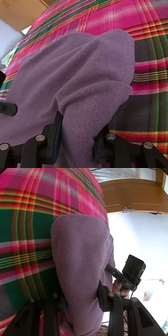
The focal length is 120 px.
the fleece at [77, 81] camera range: 107 mm.
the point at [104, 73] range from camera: 101 mm.
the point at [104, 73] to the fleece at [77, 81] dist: 25 mm.
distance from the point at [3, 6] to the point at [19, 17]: 274 mm.
